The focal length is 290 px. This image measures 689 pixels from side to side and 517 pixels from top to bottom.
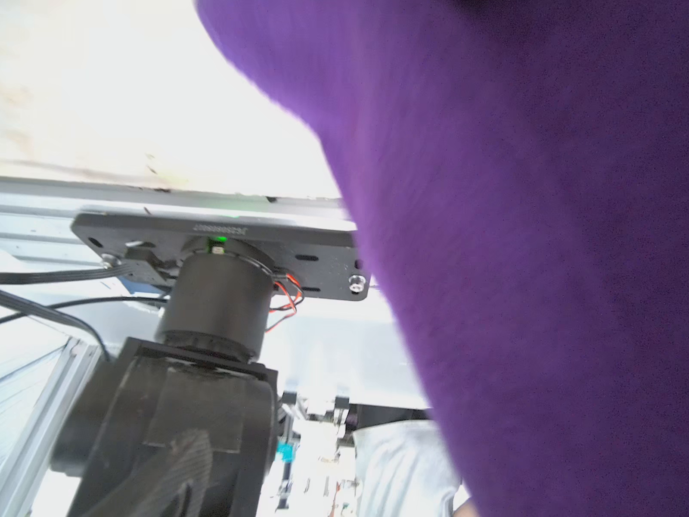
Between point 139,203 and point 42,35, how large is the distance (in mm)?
83

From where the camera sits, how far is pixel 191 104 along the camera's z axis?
12.6 centimetres

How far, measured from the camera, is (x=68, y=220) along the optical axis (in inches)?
7.45

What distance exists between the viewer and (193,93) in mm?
122

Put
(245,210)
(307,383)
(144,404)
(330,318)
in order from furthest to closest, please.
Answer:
(307,383) > (330,318) > (245,210) > (144,404)

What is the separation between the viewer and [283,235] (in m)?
0.184

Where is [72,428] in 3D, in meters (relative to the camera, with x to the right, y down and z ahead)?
(-0.122, 0.071, 0.120)

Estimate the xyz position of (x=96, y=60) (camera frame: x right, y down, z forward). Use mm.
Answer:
(-98, -73, 113)

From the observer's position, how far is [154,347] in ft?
0.502

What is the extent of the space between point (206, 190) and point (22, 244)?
0.599ft

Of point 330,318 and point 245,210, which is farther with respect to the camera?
point 330,318

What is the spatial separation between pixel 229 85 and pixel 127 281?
21.9 cm

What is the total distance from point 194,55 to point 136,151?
64 mm

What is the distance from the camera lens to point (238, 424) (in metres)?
0.137

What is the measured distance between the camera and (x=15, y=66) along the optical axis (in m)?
0.115

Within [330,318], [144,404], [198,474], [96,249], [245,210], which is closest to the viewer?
[198,474]

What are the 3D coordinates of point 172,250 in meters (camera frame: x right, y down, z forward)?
(-0.121, -0.005, 0.197)

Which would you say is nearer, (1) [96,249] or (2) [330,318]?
(1) [96,249]

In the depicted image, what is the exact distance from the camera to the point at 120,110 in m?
0.128

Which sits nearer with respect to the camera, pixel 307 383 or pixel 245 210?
pixel 245 210

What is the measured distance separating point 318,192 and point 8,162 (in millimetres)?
173

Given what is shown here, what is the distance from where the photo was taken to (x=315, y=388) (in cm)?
59.8

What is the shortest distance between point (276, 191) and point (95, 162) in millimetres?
98
